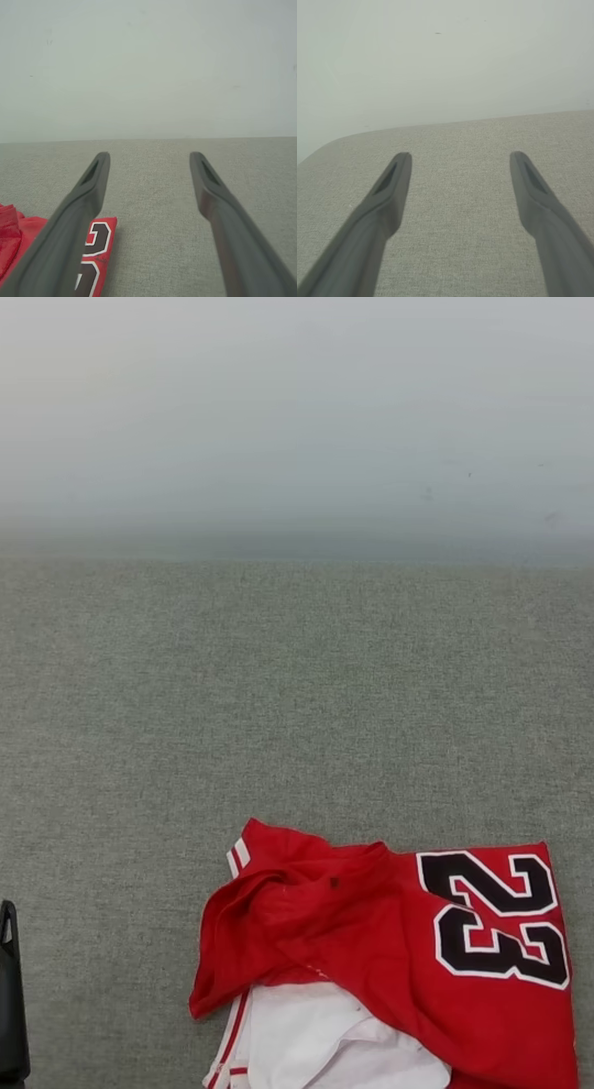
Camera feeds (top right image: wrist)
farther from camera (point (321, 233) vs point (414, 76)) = point (414, 76)
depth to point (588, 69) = 0.599 m
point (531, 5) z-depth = 0.551 m
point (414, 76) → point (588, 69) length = 0.463 m
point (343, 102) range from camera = 0.775 m
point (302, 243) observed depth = 0.300 m
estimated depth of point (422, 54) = 0.655 m
